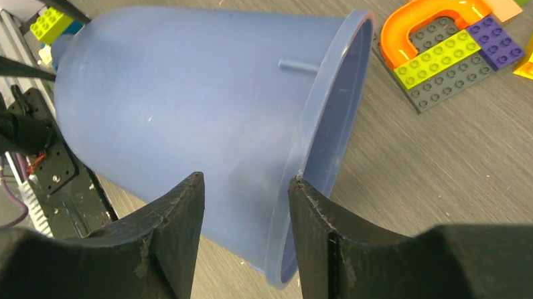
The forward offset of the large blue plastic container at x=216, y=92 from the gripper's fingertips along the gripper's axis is 61 mm.
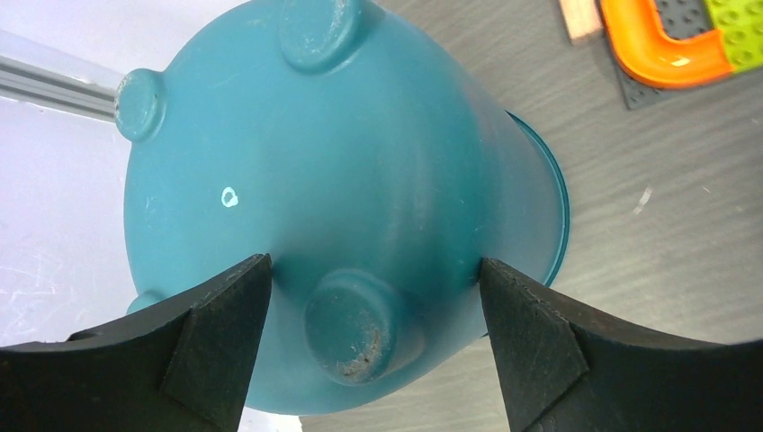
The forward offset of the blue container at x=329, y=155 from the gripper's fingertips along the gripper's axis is 23 mm.
